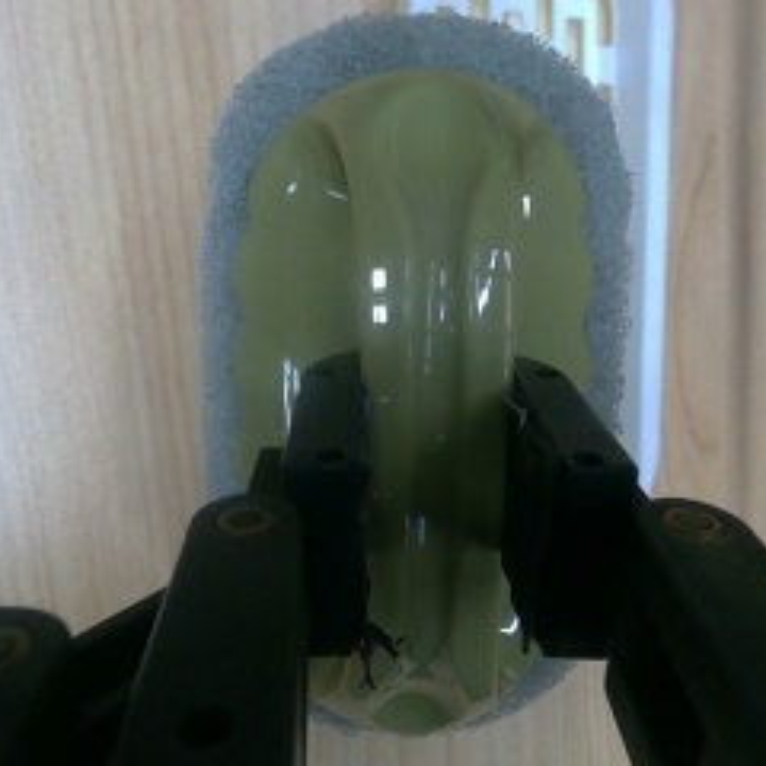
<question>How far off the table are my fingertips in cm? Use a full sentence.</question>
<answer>To bring its tips level with the table, the hand must descend 7.3cm.</answer>
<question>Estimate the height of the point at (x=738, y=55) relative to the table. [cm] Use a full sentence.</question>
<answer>Measured up from the table, the point at (x=738, y=55) is at 0.0cm.</answer>
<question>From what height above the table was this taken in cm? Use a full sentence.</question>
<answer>The lens's height over the table is 17.6cm.</answer>
